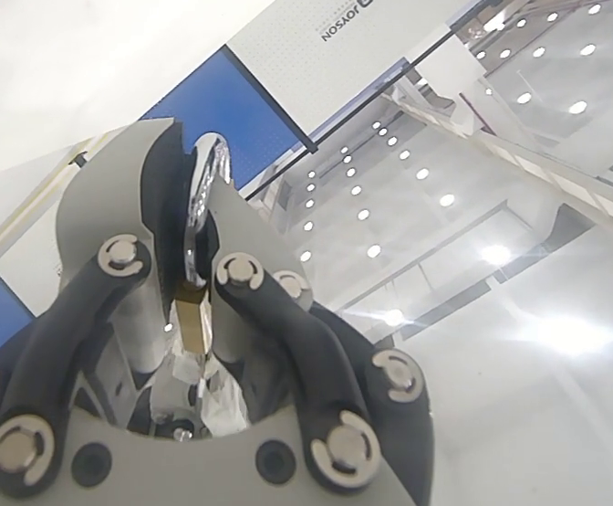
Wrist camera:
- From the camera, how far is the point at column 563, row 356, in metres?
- 5.52m
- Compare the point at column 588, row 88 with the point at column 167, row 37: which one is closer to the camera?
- the point at column 167, row 37
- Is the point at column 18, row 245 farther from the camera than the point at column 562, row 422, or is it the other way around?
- the point at column 562, row 422
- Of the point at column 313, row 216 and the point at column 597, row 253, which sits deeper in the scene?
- the point at column 313, row 216
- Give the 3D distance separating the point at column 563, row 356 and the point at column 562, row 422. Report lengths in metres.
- 0.80m
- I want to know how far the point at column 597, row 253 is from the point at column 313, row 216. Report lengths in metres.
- 3.36m
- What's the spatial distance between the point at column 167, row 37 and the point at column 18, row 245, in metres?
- 4.25m
